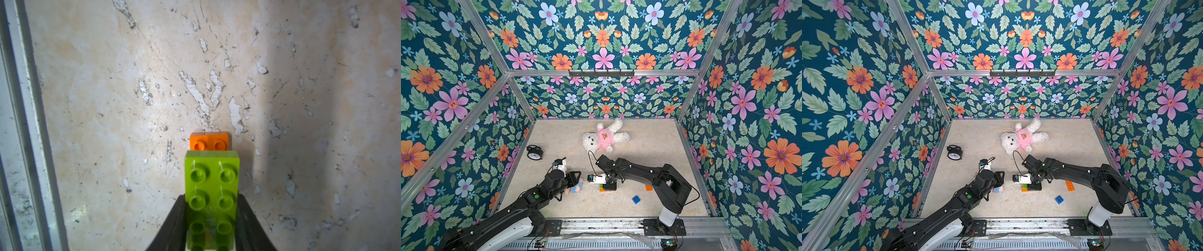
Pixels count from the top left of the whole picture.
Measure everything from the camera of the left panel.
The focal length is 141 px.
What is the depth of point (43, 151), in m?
0.127
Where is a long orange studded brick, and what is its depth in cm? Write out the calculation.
Pixel: (210, 141)
Edge pixels: (189, 141), (228, 141)
Apparent span = 228 - 189 = 39 px
Actual span ≈ 3.2 cm
Distance from the camera = focal length · actual span / apparent span = 141 · 3.2 / 39 = 11.6 cm
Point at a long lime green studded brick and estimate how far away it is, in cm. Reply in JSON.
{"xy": [211, 173], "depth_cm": 7.6}
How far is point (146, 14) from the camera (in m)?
0.109
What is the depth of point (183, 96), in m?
0.118
